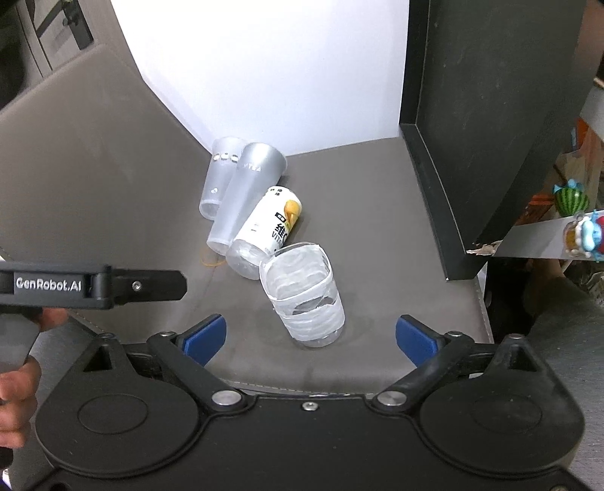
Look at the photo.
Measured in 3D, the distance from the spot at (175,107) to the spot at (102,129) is 195 millimetres.
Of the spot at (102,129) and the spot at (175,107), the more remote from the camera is the spot at (175,107).
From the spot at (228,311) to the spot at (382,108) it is 411 millimetres.
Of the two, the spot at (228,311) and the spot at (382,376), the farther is the spot at (228,311).
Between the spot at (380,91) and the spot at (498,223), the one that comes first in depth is the spot at (498,223).
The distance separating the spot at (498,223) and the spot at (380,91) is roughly 320 millimetres.
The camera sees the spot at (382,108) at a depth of 431 millimetres.
